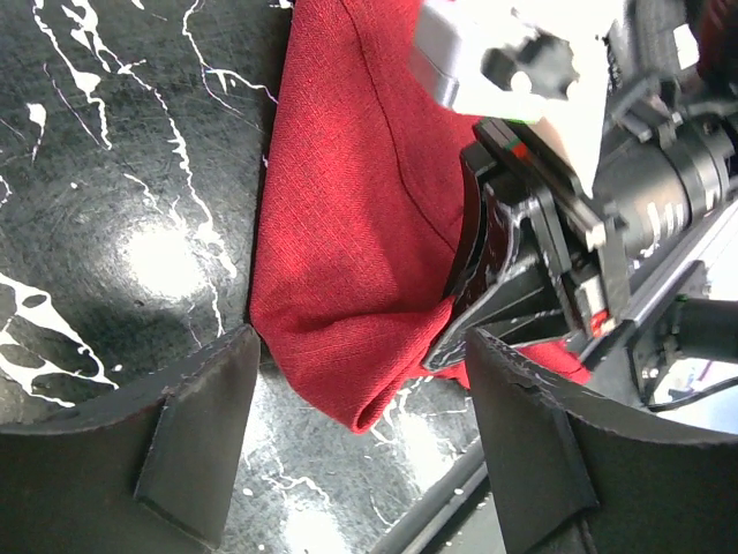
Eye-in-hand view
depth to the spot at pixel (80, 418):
2.8 in.
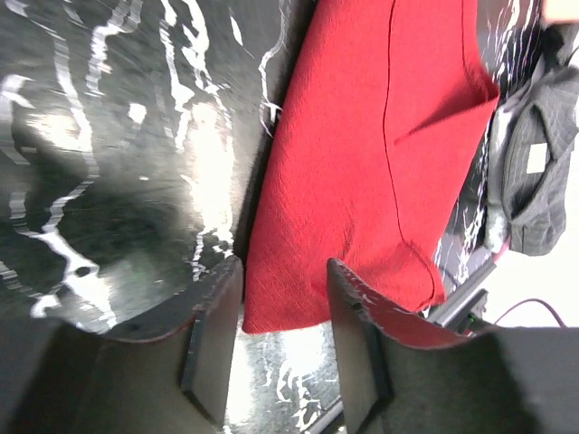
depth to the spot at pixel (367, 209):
9.4 in.
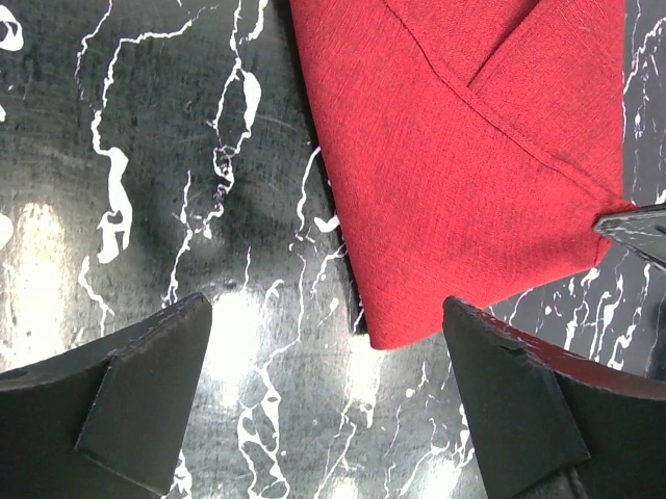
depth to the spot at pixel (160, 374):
4.0 in.
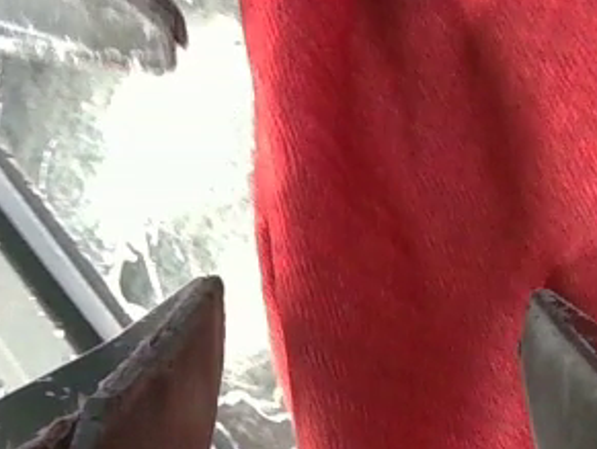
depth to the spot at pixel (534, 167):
5.6 in.
